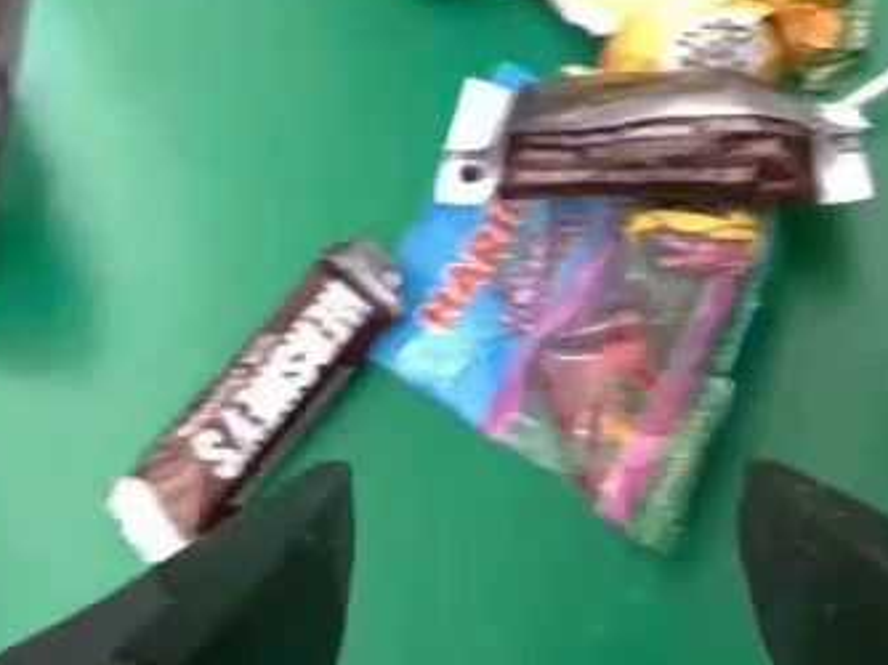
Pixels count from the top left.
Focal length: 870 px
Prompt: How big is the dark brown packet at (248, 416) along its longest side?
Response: 3.5 inches.

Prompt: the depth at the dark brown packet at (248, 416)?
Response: 7.8 inches.

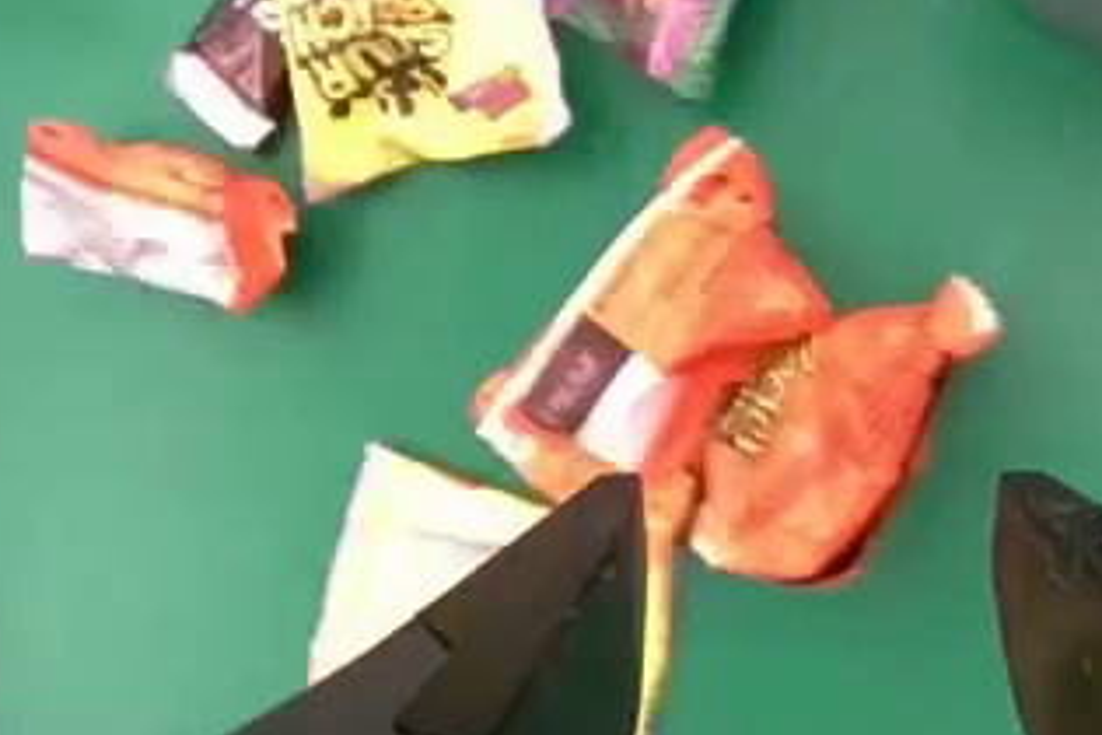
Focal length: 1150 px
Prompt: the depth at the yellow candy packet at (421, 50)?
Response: 9.2 inches.

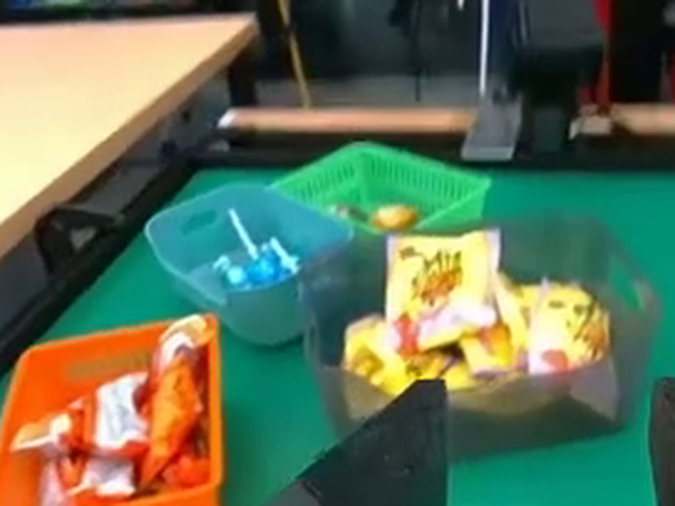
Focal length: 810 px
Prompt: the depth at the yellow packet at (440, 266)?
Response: 20.3 inches.

